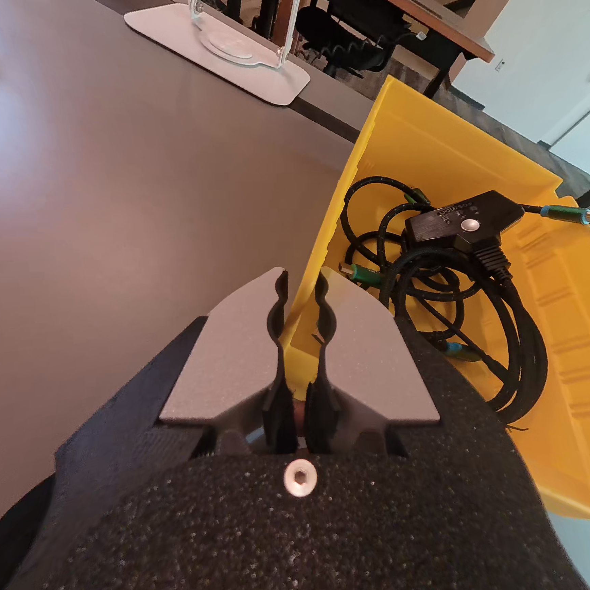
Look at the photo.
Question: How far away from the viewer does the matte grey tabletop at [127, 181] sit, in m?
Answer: The distance between the lens and the matte grey tabletop at [127, 181] is 0.221m.

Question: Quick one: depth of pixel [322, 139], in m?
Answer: From the lens, pixel [322, 139] is about 0.358m away.

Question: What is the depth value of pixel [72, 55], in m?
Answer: The range from the camera to pixel [72, 55] is 0.277m.

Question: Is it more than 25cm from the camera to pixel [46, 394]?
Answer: No.

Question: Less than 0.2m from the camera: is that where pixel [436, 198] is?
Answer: No.

